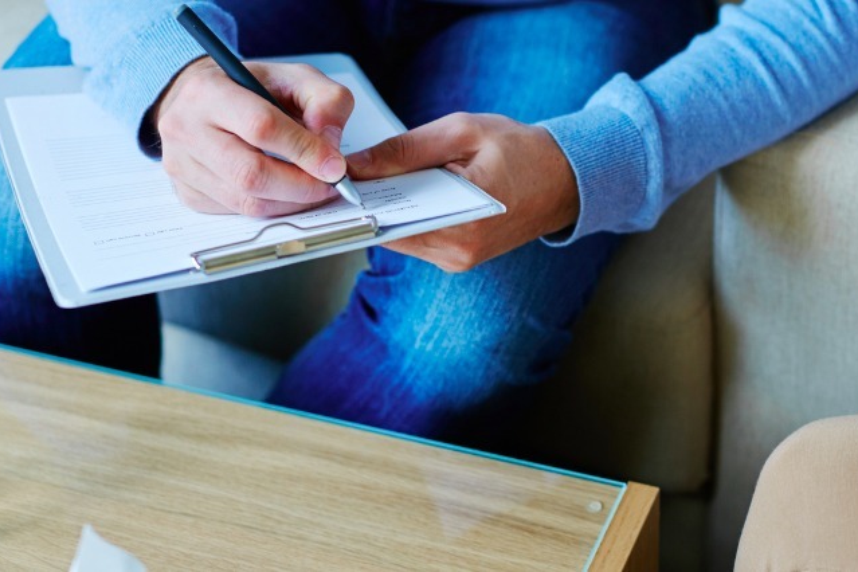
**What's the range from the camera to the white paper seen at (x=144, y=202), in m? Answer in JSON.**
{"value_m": 1.06}

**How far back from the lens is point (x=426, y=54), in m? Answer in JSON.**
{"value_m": 1.37}

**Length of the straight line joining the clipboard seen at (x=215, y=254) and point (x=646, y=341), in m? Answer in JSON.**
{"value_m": 0.43}

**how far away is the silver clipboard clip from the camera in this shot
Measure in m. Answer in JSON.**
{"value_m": 1.00}

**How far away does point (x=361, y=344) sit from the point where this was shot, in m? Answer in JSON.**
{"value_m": 1.30}

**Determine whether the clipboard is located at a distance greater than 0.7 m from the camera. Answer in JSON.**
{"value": true}

